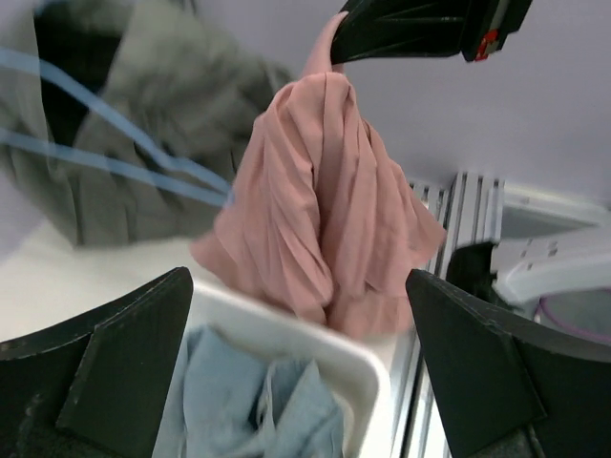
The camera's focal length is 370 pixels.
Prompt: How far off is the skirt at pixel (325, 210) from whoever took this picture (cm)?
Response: 28.2 cm, roughly.

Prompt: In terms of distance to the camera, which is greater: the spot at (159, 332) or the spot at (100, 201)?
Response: The spot at (100, 201), it's more distant.

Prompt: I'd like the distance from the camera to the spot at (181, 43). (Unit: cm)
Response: The spot at (181, 43) sits about 37.2 cm away.

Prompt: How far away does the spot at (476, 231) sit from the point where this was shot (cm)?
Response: Its depth is about 65.4 cm.

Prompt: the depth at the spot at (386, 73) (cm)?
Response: Around 61.6 cm.

